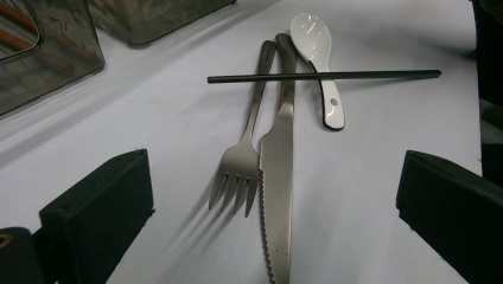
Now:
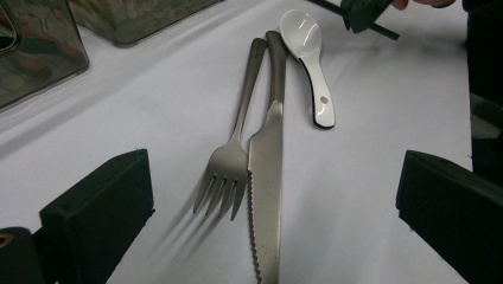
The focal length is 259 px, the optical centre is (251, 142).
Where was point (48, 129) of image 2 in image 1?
[66, 127]
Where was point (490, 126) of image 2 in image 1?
[498, 131]
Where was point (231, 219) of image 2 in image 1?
[246, 216]
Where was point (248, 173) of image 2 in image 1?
[259, 172]
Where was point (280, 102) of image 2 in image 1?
[290, 103]
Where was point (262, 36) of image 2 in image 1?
[272, 38]
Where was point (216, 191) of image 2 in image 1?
[229, 189]
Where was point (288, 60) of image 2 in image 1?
[298, 63]
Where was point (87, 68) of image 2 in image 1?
[102, 68]
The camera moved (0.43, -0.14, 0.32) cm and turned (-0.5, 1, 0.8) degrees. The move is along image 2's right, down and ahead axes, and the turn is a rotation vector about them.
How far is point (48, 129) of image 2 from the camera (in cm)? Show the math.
In image 1: (66, 127)
Lens distortion: small
With the camera's turn undone = (66, 127) rotated by (0.5, -1, -0.8) degrees = (59, 127)
Disparity in x = 59 − 48 = 11 px
Pixels from centre = 59 − 251 = -192 px
Depth = (focal length × move right − pixels from centre × move ahead) / disparity = (259 × 0.43 − (-192) × 0.32) / 11 = (111.37 − (-61.44)) / 11 = 172.81 / 11 = 15.7 cm
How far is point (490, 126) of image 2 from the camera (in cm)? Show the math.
In image 1: (498, 131)
Lens distortion: small
With the camera's turn undone = (498, 131) rotated by (0.5, -1, -0.8) degrees = (489, 126)
Disparity in x = 489 − 490 = -1 px, too small to triangulate
Depth by eye ≈ 117.6 cm
